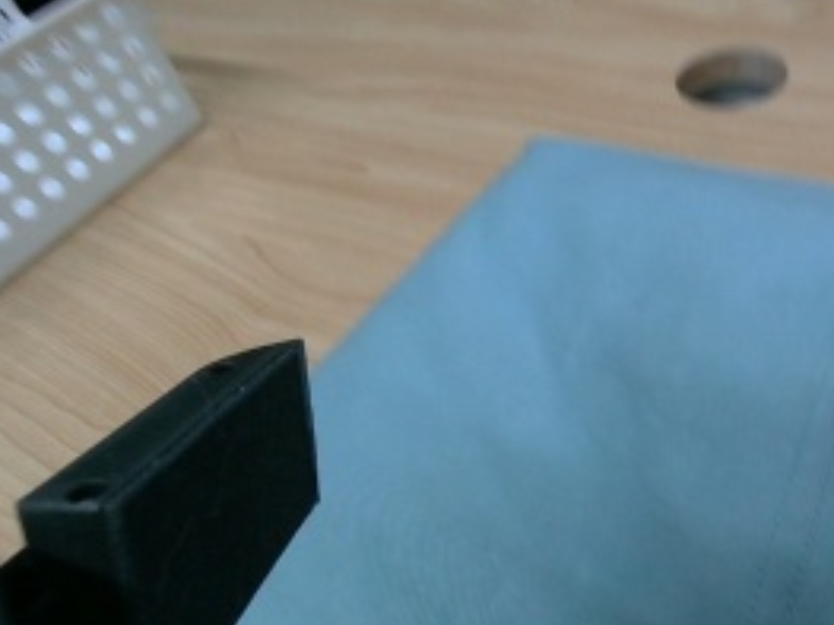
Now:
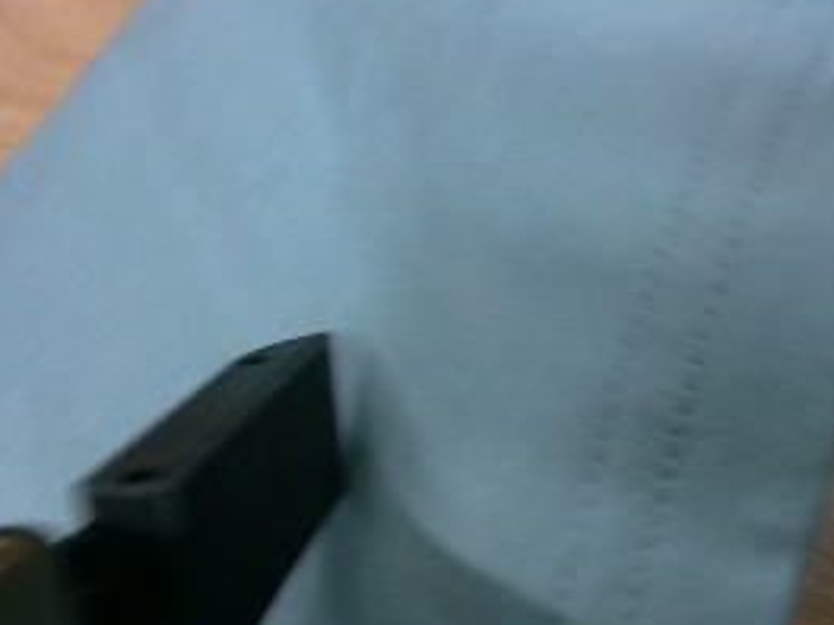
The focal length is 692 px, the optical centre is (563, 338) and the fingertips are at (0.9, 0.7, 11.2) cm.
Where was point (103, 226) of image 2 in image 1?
[394, 425]
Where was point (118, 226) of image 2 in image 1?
[405, 426]
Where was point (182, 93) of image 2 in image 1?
[444, 342]
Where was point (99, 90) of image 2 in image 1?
[383, 333]
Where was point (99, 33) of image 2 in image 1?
[333, 274]
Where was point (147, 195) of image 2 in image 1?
[424, 407]
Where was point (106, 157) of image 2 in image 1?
[393, 379]
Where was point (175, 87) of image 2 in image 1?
[439, 337]
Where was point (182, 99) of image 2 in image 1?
[444, 346]
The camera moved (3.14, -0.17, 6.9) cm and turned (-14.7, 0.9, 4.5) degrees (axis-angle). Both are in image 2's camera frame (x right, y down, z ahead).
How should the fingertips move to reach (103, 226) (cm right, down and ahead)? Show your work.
In image 1: (394, 425)
Lens distortion: small
With the camera's turn undone = (394, 425) rotated by (14.7, -0.9, -4.5) degrees = (383, 260)
Parallax in x = 383 - 103 = 280 px
Pixels from centre = 383 - 563 = -180 px
Depth = (focal length × move right - pixels from centre × move ahead) / parallax = (692 × 3.14 - (-180) × 6.9) / 280 = (2172.88 - (-1242)) / 280 = 3414.88 / 280 = 12.2 cm
Right of the camera = (x - centre x) × depth / focal length = (103 - 563) × 12.2 / 692 = -8.1 cm
Down from the camera = (y - centre y) × depth / focal length = (226 - 338) × 12.2 / 692 = -2.0 cm
From the fingertips = (right, down, depth) - fingertips = (-8.1, -2.0, 12.2) - (0.9, 0.7, 11.2) = (-9.0, -2.7, 1.0) cm
Between the fingers? no
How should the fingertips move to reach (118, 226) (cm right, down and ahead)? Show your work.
In image 1: (405, 426)
Lens distortion: small
With the camera's turn undone = (405, 426) rotated by (14.7, -0.9, -4.5) degrees = (394, 260)
Parallax in x = 394 - 118 = 276 px
Pixels from centre = 394 - 563 = -169 px
Depth = (focal length × move right - pixels from centre × move ahead) / parallax = (692 × 3.14 - (-169) × 6.9) / 276 = (2172.88 - (-1166.1)) / 276 = 3338.98 / 276 = 12.1 cm
Right of the camera = (x - centre x) × depth / focal length = (118 - 563) × 12.1 / 692 = -7.8 cm
Down from the camera = (y - centre y) × depth / focal length = (226 - 338) × 12.1 / 692 = -2.0 cm
From the fingertips = (right, down, depth) - fingertips = (-7.8, -2.0, 12.1) - (0.9, 0.7, 11.2) = (-8.7, -2.7, 0.9) cm
Between the fingers? no
